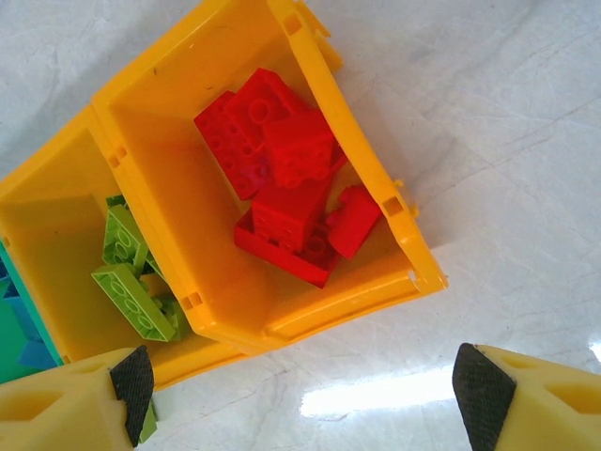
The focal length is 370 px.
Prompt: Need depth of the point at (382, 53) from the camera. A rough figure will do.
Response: Around 22 cm.

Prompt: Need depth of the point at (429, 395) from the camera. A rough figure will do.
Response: Around 25 cm.

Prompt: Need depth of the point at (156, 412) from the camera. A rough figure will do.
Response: Around 34 cm.

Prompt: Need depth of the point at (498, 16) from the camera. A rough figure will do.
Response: Around 19 cm.

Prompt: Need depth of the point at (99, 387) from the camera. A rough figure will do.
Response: Around 7 cm.

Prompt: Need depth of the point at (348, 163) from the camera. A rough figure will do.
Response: Around 23 cm.

